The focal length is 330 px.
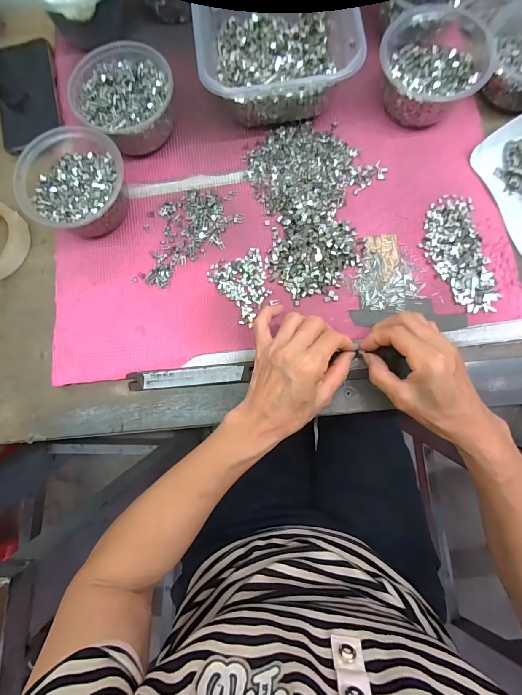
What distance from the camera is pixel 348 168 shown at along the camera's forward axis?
39.7 centimetres

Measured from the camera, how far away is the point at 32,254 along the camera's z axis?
1.373 ft

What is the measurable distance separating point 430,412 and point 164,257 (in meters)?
0.323

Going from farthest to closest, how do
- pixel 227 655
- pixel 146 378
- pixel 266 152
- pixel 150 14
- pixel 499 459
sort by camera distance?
pixel 150 14, pixel 266 152, pixel 146 378, pixel 499 459, pixel 227 655

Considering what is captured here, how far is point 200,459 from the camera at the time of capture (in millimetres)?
311

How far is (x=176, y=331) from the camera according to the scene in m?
0.377

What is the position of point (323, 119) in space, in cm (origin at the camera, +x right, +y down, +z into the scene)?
(7.7, -28.2, 41.2)

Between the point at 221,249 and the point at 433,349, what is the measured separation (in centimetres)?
25.0

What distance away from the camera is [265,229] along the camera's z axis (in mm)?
393

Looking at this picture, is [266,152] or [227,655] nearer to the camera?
[227,655]

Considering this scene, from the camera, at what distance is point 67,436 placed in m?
0.380

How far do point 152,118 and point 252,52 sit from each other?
0.165 metres

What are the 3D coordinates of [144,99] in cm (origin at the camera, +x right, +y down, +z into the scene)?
(-13.5, -28.9, 38.8)

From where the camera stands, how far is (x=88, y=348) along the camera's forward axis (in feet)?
1.242

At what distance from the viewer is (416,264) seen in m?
0.376

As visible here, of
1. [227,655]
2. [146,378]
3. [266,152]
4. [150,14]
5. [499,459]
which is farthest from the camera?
[150,14]

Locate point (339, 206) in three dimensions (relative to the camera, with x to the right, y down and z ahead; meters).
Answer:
(0.092, -0.166, 0.391)

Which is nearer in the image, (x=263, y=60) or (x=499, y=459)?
(x=499, y=459)

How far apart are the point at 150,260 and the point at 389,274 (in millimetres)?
275

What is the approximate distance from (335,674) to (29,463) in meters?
0.868

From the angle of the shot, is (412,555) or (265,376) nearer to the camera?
(265,376)

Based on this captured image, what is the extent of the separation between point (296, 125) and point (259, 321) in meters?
0.260

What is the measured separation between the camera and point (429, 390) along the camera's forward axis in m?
0.284
